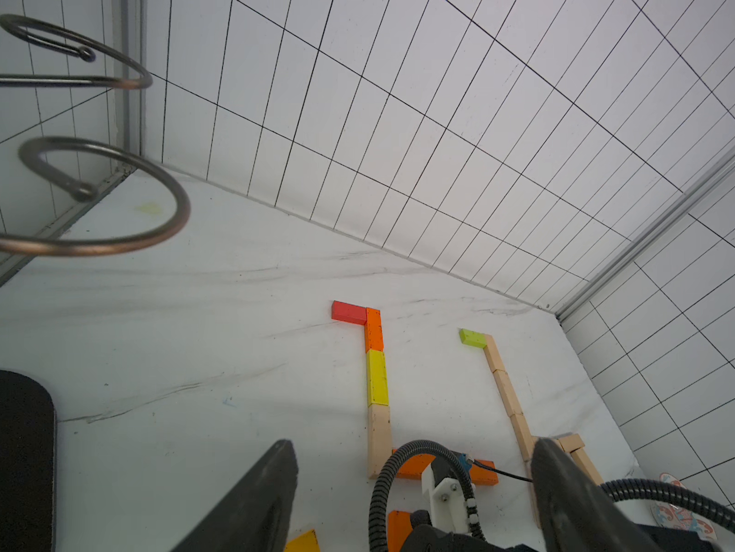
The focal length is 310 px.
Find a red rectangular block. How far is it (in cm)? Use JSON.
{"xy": [347, 313], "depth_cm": 53.8}
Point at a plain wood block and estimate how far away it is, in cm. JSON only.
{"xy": [490, 349], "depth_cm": 68.1}
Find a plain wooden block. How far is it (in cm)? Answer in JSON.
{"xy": [503, 382], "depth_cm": 62.8}
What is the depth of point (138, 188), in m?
0.505
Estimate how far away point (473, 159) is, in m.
0.671
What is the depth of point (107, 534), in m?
0.260
